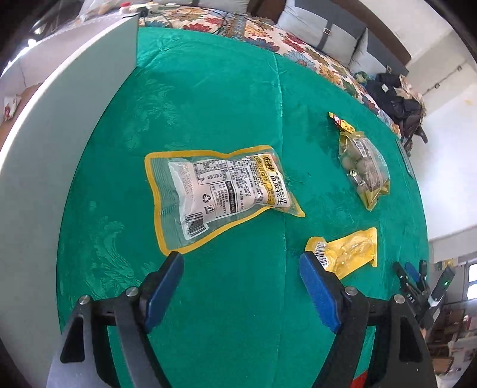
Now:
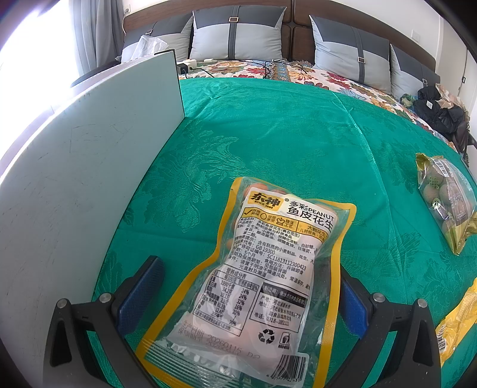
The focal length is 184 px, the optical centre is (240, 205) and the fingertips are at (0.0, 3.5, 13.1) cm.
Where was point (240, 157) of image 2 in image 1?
[173, 101]
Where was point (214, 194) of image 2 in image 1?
[151, 126]
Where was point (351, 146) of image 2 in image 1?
[266, 101]
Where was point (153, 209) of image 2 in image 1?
[109, 136]
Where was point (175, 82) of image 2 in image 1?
[133, 41]
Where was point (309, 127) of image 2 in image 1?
[234, 82]
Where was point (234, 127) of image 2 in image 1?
[173, 78]
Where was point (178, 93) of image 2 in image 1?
[133, 47]
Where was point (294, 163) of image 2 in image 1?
[212, 109]
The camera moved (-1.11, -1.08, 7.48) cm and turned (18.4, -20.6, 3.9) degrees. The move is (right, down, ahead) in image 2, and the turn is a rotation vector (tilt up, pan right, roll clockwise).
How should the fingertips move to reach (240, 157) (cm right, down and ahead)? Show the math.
In image 1: (173, 101)
Lens distortion: too large to triangulate
Estimated depth ≈ 17.3 cm
Right of the camera = (x − centre x) × depth ÷ focal length = (240 − 240) × 17.3 ÷ 184 = 0.0 cm
Down from the camera = (y − centre y) × depth ÷ focal length = (157 − 205) × 17.3 ÷ 184 = -4.5 cm
Offset = (right, down, depth) − fingertips = (0.0, -4.5, 17.3) − (0.0, 3.5, 13.1) = (0.0, -8.0, 4.2) cm
Between the fingers? no
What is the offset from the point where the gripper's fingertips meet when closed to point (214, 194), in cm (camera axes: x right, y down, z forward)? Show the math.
In image 1: (151, 126)
Lens distortion: too large to triangulate
Estimated depth ≈ 14.7 cm
Right of the camera = (x − centre x) × depth ÷ focal length = (214 − 240) × 14.7 ÷ 184 = -2.1 cm
Down from the camera = (y − centre y) × depth ÷ focal length = (194 − 205) × 14.7 ÷ 184 = -0.9 cm
Offset = (right, down, depth) − fingertips = (-2.1, -0.9, 14.7) − (0.0, 3.5, 13.1) = (-2.1, -4.4, 1.6) cm
Between the fingers? no
